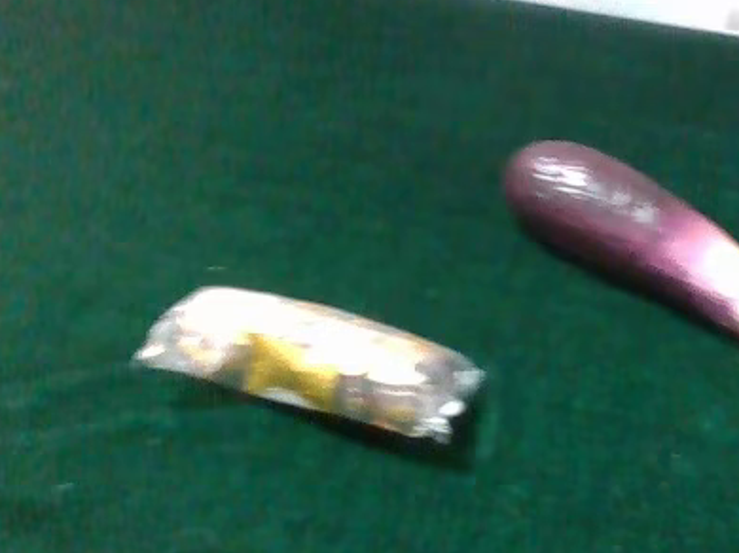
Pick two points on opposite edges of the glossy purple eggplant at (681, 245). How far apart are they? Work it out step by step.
True span ≈ 3.8 cm
Edge pixels: (659, 291), (698, 213)
Apparent span = √((698 − 659)² + (291 − 213)²) = 87 px
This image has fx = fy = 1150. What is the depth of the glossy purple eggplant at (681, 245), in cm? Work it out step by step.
Distance from the camera = focal length × true span ÷ apparent span = 1150 × 3.8 ÷ 87 = 50.2 cm
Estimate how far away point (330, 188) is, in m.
0.563
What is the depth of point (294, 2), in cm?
67.1
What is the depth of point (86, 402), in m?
0.470
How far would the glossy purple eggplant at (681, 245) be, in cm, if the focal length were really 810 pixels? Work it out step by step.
Distance from the camera = focal length × true span ÷ apparent span = 810 × 3.8 ÷ 87 = 35.4 cm
